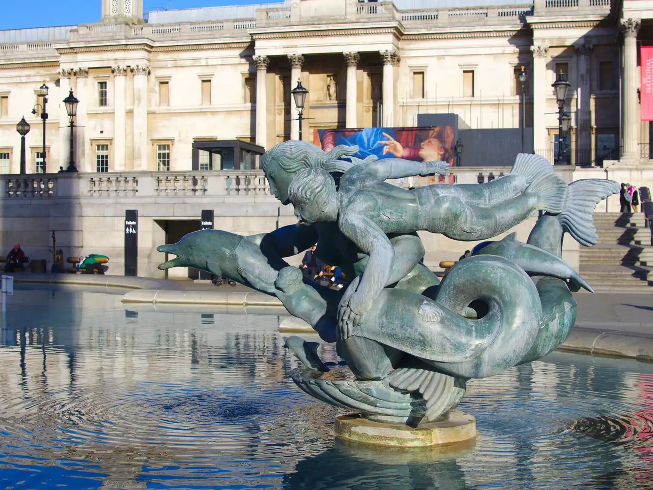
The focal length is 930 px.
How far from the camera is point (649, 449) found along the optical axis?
6.63 metres

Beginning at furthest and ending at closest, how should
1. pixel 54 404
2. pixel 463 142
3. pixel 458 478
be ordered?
pixel 463 142 > pixel 54 404 > pixel 458 478

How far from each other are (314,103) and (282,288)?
6012 centimetres

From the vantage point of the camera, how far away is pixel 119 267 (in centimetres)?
3084

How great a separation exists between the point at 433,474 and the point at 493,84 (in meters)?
58.7

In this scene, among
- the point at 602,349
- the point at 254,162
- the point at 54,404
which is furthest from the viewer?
the point at 254,162

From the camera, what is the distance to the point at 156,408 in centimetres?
802

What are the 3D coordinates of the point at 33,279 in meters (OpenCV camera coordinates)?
(-7.71, 0.92, 24.43)

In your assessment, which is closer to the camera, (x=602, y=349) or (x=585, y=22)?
(x=602, y=349)

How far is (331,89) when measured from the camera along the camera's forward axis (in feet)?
216

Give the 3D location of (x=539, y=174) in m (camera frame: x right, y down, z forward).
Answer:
(1.52, -0.50, 6.61)

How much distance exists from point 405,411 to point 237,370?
3.81m

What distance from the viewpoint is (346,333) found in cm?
610

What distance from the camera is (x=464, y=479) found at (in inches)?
228

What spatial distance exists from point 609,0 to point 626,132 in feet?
33.9

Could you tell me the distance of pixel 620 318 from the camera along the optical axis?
1530 cm

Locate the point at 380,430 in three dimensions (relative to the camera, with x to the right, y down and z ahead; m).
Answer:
(0.38, 1.31, 6.52)

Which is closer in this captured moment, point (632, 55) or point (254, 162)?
point (254, 162)

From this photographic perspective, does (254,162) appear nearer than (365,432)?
No

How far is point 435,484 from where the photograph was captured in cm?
569

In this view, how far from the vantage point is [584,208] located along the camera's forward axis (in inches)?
261

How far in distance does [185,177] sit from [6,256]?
6855 millimetres

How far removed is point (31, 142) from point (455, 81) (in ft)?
109
